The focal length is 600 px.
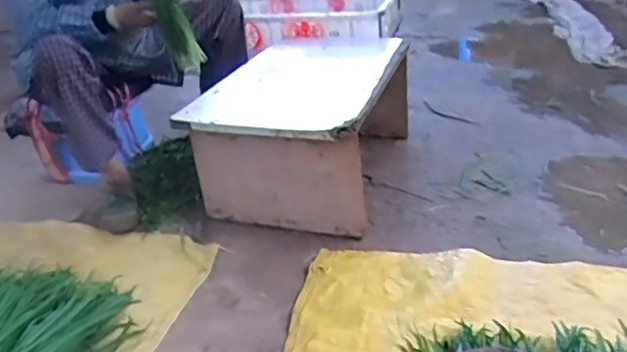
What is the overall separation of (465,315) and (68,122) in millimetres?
926

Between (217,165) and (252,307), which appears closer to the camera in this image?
(252,307)

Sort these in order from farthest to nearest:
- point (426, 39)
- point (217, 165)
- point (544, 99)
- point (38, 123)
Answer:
point (426, 39) > point (544, 99) > point (38, 123) > point (217, 165)

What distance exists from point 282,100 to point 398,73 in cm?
32.9

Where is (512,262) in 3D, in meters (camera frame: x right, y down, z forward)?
(0.407, 0.177, 1.224)

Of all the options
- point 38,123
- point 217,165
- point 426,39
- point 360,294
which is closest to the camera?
point 360,294

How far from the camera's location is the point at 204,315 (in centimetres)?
109.1

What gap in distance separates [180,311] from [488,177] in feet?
2.989

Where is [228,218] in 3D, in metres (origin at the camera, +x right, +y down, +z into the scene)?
(-0.194, 0.098, 1.370)

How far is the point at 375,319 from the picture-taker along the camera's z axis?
1073mm

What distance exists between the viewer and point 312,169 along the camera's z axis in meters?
1.242

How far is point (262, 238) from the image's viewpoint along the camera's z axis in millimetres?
1338

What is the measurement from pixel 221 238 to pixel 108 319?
31.5cm

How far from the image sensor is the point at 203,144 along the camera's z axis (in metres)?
1.252

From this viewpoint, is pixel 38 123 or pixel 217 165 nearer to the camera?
pixel 217 165

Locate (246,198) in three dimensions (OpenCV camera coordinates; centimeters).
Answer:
(-14.7, 5.0, 131.6)

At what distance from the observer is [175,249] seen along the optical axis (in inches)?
49.14

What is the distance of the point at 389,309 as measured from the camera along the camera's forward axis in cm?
110.8

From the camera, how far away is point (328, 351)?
986 millimetres

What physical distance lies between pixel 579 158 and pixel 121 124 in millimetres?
1281

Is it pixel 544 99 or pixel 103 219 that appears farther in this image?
pixel 544 99

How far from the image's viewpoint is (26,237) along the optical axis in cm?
132.5

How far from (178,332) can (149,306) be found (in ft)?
0.358
